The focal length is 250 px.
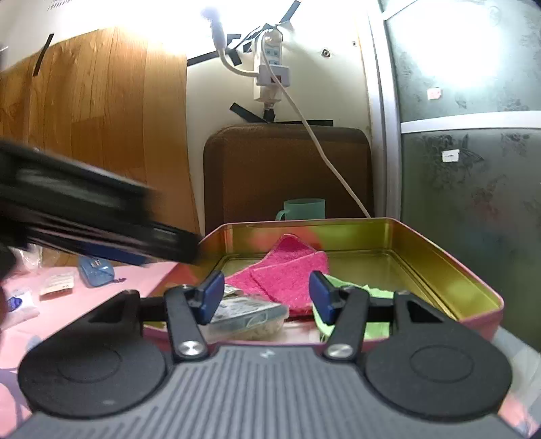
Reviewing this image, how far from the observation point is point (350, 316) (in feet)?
0.235

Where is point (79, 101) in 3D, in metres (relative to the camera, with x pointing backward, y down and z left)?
(-0.354, -0.232, 0.389)

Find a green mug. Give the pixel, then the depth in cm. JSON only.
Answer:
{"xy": [303, 209], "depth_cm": 40.8}

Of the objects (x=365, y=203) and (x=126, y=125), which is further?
(x=365, y=203)

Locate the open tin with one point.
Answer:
(440, 267)

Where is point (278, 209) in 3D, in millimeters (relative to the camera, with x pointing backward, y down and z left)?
(-451, -12, -15)

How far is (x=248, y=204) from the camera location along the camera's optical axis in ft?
1.463

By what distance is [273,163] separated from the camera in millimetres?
436

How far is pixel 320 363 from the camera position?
0.050 meters

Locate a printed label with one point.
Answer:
(241, 305)

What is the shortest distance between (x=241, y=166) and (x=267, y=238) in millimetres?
145

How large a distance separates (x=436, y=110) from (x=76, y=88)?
69.6 centimetres

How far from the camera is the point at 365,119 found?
0.468m

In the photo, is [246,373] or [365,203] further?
[365,203]

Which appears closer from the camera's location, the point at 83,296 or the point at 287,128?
the point at 83,296

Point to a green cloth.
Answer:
[377,330]

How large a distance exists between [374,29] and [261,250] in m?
0.549

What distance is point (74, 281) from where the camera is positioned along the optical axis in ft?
0.958

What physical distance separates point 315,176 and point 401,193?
186mm

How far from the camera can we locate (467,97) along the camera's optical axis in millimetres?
261

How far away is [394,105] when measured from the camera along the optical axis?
428 millimetres

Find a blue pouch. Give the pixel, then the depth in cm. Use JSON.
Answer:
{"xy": [96, 270], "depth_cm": 30.1}

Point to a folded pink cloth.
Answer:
(287, 274)
